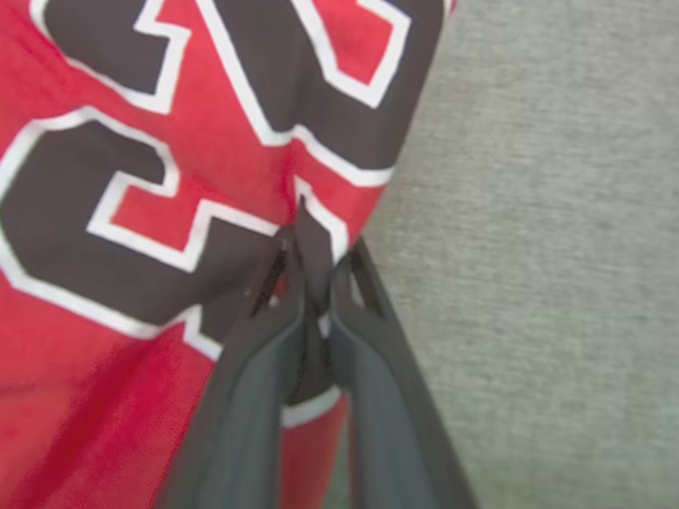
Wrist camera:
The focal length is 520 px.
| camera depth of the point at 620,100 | 12.0 cm. |
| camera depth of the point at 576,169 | 11.7 cm. |
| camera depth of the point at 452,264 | 11.4 cm. |
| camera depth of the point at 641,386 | 11.1 cm. |
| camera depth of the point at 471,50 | 12.1 cm. |
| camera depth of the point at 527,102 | 11.9 cm. |
